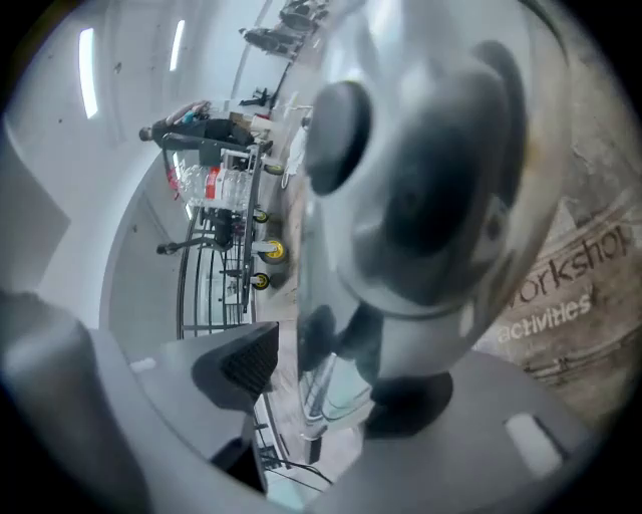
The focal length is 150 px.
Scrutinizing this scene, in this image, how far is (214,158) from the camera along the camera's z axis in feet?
2.30

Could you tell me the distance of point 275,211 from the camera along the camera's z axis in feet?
2.90

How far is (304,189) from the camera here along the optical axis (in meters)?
0.51

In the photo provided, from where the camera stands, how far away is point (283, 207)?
729 mm

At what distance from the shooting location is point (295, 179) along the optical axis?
60.0cm

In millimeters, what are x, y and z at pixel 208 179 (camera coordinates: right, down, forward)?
(-614, -395, 661)

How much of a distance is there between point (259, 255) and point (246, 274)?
128mm

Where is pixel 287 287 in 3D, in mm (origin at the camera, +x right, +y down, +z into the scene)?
(-144, 148, 617)

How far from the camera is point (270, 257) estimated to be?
0.55 meters

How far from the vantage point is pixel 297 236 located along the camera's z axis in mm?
538

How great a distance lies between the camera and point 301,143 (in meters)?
0.53

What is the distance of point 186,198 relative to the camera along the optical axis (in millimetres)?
676

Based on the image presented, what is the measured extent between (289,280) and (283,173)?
601 millimetres

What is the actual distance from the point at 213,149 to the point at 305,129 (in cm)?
60.4

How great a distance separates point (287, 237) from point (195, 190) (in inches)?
24.05

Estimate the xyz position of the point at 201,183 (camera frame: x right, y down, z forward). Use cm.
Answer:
(-65.4, -37.5, 65.2)
